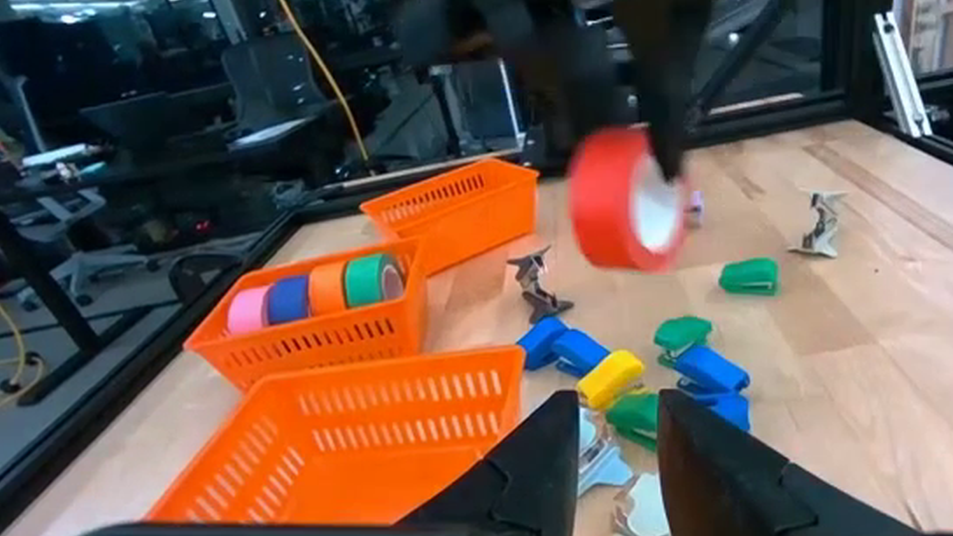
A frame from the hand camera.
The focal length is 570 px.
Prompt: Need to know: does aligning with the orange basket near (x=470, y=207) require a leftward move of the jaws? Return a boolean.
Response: true

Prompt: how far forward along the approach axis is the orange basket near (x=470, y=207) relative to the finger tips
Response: 17 in

